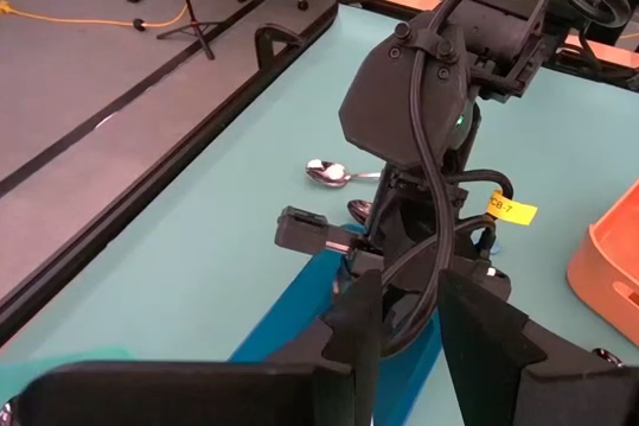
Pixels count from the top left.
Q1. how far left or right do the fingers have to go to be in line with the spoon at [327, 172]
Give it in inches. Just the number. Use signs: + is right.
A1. -2.5

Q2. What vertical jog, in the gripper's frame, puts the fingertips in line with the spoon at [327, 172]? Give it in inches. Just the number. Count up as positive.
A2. -2.0

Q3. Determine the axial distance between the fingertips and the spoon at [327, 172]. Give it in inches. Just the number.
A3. 13.9

